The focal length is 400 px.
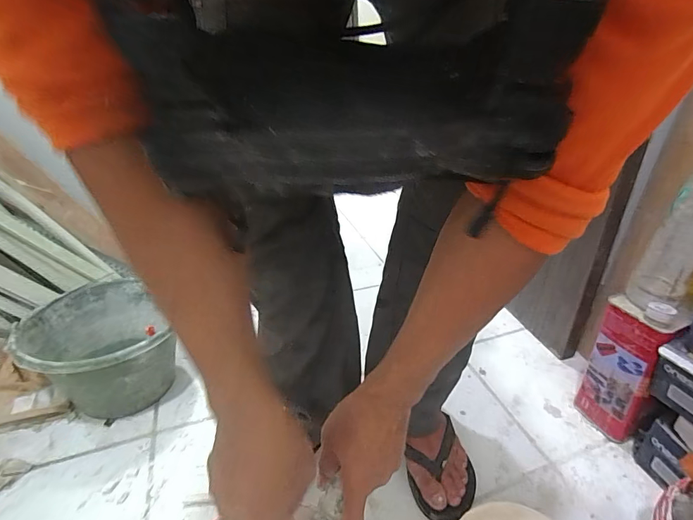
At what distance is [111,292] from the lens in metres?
0.834

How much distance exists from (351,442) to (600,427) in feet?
1.757

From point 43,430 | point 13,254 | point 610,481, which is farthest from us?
point 13,254

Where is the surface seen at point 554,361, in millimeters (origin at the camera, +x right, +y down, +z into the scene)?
(461, 222, 826)

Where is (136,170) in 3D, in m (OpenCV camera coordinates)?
(-0.124, -0.054, 0.252)

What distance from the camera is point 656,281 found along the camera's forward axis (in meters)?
0.591

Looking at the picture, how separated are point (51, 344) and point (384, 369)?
671 millimetres

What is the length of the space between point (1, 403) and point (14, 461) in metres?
0.118

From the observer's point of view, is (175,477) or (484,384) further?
(484,384)

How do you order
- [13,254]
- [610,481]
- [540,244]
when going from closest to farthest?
[540,244] < [610,481] < [13,254]

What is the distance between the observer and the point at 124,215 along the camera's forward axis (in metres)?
0.264

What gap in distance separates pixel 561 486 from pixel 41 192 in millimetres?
1121

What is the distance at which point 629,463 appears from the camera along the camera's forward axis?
0.617 meters

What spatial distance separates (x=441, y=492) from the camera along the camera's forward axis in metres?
0.565

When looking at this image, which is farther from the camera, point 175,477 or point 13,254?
point 13,254

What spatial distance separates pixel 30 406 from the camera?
2.419ft

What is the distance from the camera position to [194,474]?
2.093 ft

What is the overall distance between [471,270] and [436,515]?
1.431 ft

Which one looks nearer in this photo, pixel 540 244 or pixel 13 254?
pixel 540 244

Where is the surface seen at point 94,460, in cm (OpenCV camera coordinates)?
(-39.0, 31.6, 66.9)

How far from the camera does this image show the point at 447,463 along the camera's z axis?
1.941 ft

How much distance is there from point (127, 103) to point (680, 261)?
0.712 meters

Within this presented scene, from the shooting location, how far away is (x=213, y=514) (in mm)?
588
